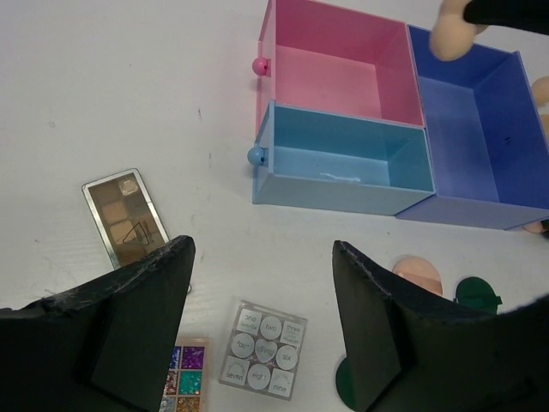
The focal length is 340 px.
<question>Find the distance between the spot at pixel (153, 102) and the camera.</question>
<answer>358 millimetres.</answer>
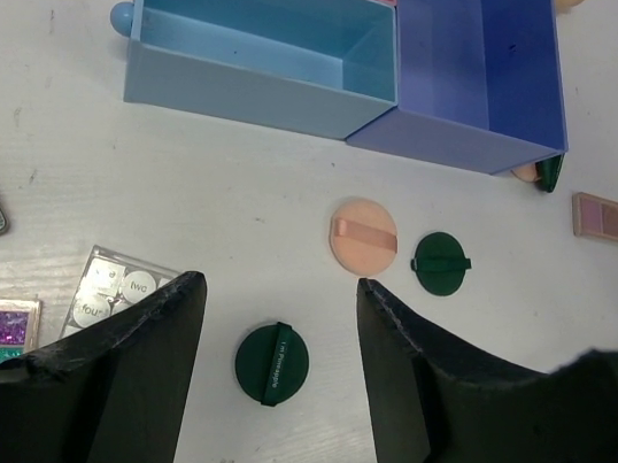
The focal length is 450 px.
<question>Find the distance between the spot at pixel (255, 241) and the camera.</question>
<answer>316 millimetres.</answer>
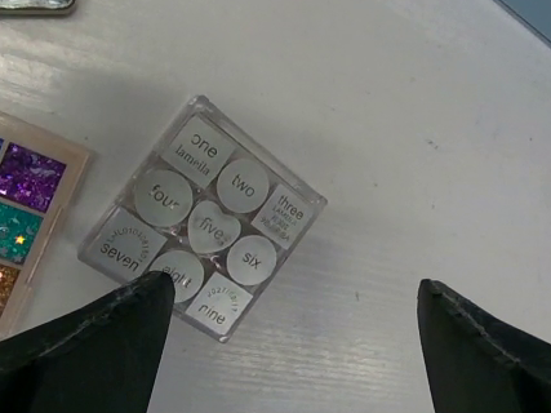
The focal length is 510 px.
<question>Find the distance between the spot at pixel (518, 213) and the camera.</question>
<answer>255 millimetres.</answer>
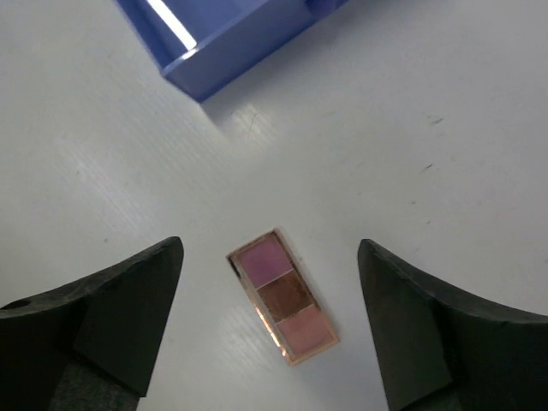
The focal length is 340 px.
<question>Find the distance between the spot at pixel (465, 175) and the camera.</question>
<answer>261 millimetres.</answer>
